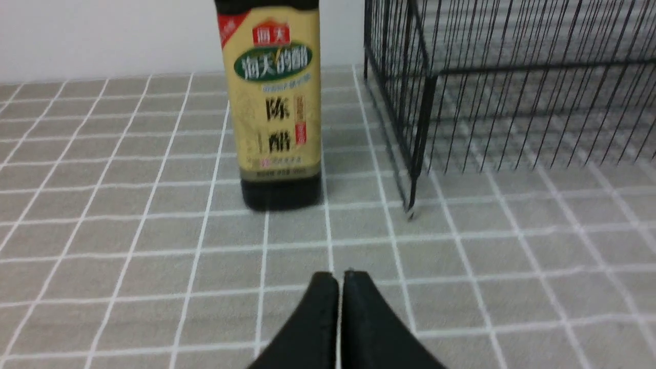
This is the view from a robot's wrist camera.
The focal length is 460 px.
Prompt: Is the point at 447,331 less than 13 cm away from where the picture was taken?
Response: no

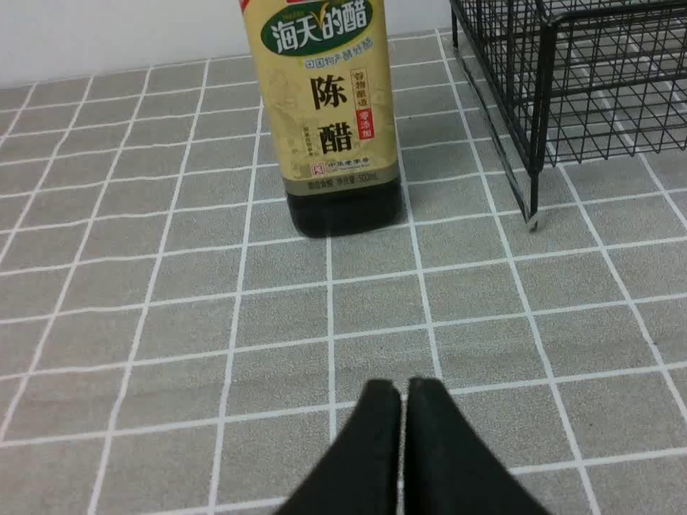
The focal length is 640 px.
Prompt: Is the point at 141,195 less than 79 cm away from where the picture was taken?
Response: yes

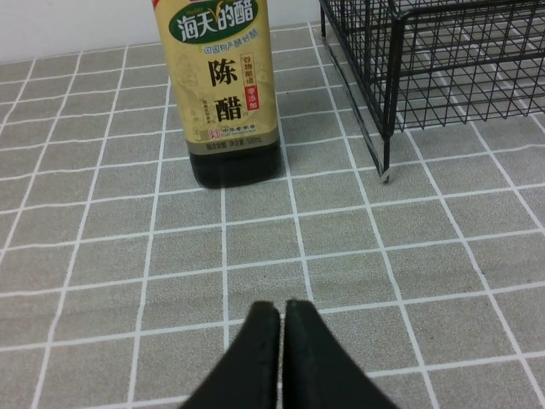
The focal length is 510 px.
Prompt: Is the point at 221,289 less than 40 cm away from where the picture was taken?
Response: yes

